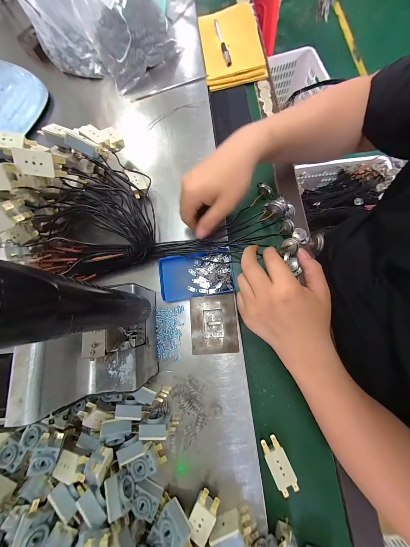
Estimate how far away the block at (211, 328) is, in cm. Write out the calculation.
Edges: (214, 295), (214, 354)
Actual size across the line of sight: about 8.6 cm
Apparent size = 354 - 295 = 59 px
Focal length: about 190 px
Depth = focal length * actual size / apparent size = 190 * 8.6 / 59 = 27.7 cm
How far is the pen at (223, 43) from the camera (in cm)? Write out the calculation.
Edges: (215, 19), (229, 66)
Actual size across the line of sight: about 11.0 cm
Apparent size = sqrt((229 - 215)^2 + (66 - 19)^2) = 49 px
Depth = focal length * actual size / apparent size = 190 * 11.0 / 49 = 42.7 cm
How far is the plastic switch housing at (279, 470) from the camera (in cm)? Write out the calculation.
Edges: (262, 439), (288, 496)
Actual size across the line of sight: about 8.2 cm
Apparent size = sqrt((288 - 262)^2 + (496 - 439)^2) = 63 px
Depth = focal length * actual size / apparent size = 190 * 8.2 / 63 = 24.7 cm
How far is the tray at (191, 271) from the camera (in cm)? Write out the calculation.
Edges: (159, 281), (232, 269)
Actual size across the line of sight: about 11.7 cm
Apparent size = sqrt((232 - 159)^2 + (281 - 269)^2) = 74 px
Depth = focal length * actual size / apparent size = 190 * 11.7 / 74 = 30.0 cm
